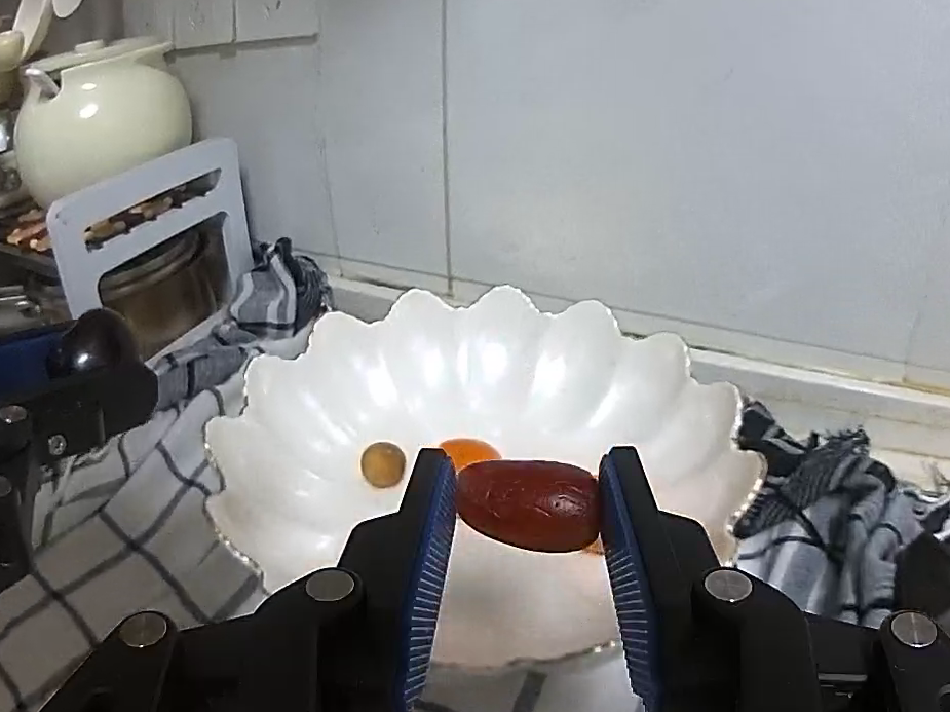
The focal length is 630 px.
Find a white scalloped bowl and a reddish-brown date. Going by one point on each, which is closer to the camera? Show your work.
White scalloped bowl: at (312, 411), depth ≈ 36.4 cm
Reddish-brown date: at (534, 502), depth ≈ 11.7 cm
Comparison: 11.7 < 36.4
Answer: reddish-brown date
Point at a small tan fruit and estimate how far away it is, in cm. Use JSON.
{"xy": [380, 462], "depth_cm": 34.3}
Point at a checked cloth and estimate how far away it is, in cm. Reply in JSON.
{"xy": [127, 514], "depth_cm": 31.4}
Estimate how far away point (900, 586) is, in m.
0.229
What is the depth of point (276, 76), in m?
0.461
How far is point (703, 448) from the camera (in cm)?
33.9
